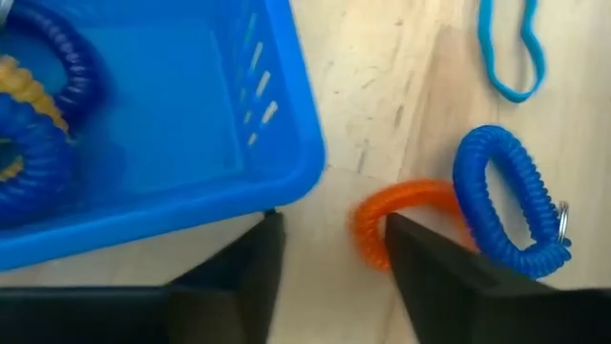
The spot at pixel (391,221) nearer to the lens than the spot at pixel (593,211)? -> Yes.
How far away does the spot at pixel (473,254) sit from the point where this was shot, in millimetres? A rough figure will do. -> 72
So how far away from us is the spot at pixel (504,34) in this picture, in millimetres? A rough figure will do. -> 126
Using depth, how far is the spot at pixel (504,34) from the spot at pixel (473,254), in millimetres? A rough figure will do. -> 103
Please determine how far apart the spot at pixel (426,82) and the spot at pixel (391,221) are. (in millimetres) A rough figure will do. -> 57
